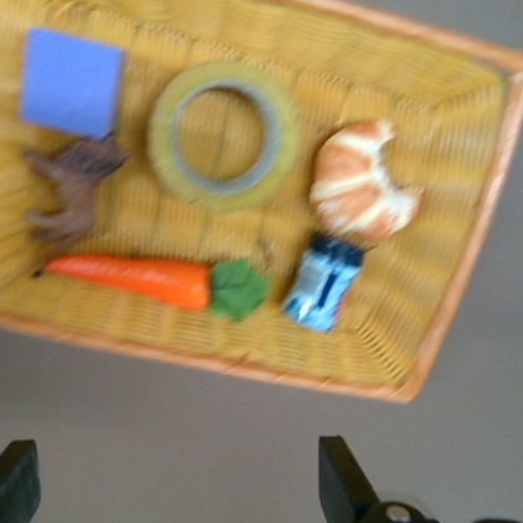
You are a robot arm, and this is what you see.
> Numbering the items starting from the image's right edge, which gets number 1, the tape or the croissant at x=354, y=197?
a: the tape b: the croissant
b
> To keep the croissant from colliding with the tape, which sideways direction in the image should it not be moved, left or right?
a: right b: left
b
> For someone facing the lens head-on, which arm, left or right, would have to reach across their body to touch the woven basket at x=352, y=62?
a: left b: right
b
